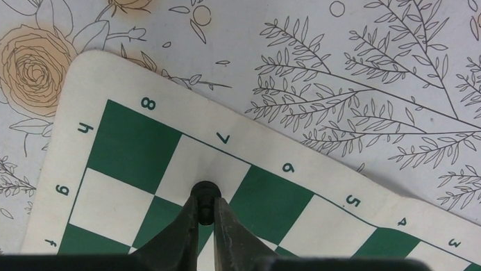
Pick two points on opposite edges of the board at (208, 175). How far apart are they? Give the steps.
True size ≈ 22.0 cm
Edge pixels: (49, 149), (464, 219)
Size in pixels = sqrt((464 - 49)^2 + (219 - 149)^2) = 421 px
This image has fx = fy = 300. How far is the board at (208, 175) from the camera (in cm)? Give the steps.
Depth = focal length * true size / size in pixels = 300 * 22.0 / 421 = 15.7 cm
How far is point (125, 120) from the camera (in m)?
0.140
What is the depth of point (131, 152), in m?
0.146
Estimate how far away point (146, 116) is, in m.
0.139
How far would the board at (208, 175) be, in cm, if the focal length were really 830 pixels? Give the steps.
Depth = focal length * true size / size in pixels = 830 * 22.0 / 421 = 43.4 cm
